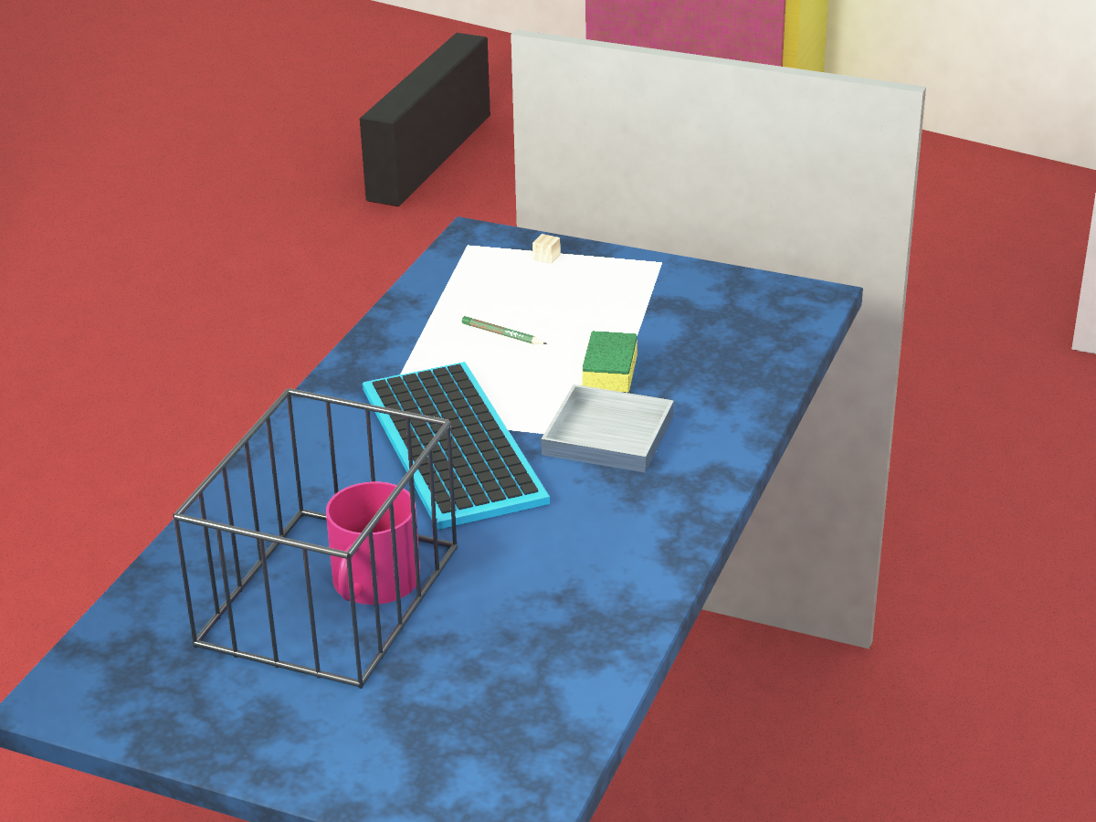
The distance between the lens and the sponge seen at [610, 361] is 2.31 meters.
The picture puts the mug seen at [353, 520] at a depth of 2.03 meters.
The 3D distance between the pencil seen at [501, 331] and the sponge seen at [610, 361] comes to 0.18 meters.
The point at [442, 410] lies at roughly 2.26 meters from the camera.
